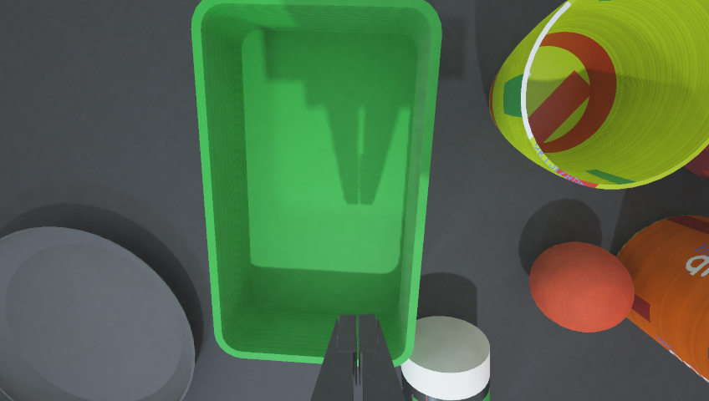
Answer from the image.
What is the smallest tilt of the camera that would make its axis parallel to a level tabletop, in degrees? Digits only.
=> 76
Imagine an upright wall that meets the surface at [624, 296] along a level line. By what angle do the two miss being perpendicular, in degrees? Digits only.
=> 27
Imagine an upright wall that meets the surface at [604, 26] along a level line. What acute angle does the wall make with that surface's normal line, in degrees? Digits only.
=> 79
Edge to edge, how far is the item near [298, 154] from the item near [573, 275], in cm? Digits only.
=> 6
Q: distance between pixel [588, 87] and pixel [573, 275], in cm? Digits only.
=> 9
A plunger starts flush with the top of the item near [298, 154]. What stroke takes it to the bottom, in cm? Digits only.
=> 4
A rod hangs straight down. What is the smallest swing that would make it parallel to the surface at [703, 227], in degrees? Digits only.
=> 0
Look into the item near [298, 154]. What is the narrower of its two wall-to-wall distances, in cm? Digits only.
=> 9
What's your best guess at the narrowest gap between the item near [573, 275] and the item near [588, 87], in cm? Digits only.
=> 4
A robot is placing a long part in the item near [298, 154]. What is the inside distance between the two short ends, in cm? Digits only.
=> 15
